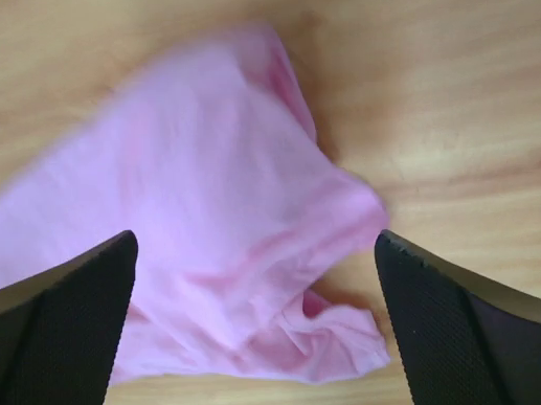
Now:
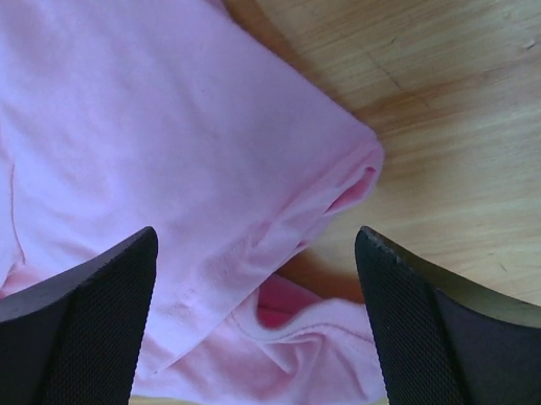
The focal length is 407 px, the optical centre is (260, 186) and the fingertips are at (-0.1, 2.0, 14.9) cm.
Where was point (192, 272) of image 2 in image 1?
[257, 280]
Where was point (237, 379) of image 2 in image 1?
[269, 358]
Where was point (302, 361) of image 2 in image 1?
[316, 347]
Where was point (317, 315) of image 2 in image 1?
[330, 316]
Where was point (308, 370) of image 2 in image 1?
[319, 353]
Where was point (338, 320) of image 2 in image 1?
[343, 319]
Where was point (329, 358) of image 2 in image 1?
[334, 345]
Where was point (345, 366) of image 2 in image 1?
[345, 351]
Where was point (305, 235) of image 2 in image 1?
[335, 258]
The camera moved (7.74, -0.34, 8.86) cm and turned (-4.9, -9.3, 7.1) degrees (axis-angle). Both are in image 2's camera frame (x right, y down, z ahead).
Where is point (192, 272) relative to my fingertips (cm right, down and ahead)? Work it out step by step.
Same point in image 1: (257, 280)
Lens distortion: small
With the camera's turn undone = (257, 280) rotated by (4.9, 9.3, -7.1) degrees = (333, 241)
Disparity in x = 333 − 192 = 141 px
Pixels from centre = 333 − 260 = 73 px
Depth = (focal length × move right − pixels from centre × move ahead) ÷ disparity = (407 × 7.74 − 73 × 8.86) ÷ 141 = (3150.18 − 646.78) ÷ 141 = 2503.4 ÷ 141 = 17.8 cm
Right of the camera = (x − centre x) × depth ÷ focal length = (192 − 260) × 17.8 ÷ 407 = -3.0 cm
Down from the camera = (y − centre y) × depth ÷ focal length = (272 − 186) × 17.8 ÷ 407 = 3.8 cm
From the fingertips = (right, down, depth) − fingertips = (-3.0, 3.8, 17.8) − (-0.1, 2.0, 14.9) = (-2.9, 1.8, 2.9) cm
Between the fingers? no
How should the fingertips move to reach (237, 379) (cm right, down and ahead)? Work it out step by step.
Same point in image 1: (269, 358)
Lens distortion: small
With the camera's turn undone = (269, 358) rotated by (4.9, 9.3, -7.1) degrees = (353, 315)
Disparity in x = 353 − 237 = 116 px
Pixels from centre = 353 − 260 = 93 px
Depth = (focal length × move right − pixels from centre × move ahead) ÷ disparity = (407 × 7.74 − 93 × 8.86) ÷ 116 = (3150.18 − 823.98) ÷ 116 = 2326.2 ÷ 116 = 20.1 cm
Right of the camera = (x − centre x) × depth ÷ focal length = (237 − 260) × 20.1 ÷ 407 = -1.1 cm
Down from the camera = (y − centre y) × depth ÷ focal length = (379 − 186) × 20.1 ÷ 407 = 9.5 cm
From the fingertips = (right, down, depth) − fingertips = (-1.1, 9.5, 20.1) − (-0.1, 2.0, 14.9) = (-1.0, 7.5, 5.2) cm
Between the fingers? no
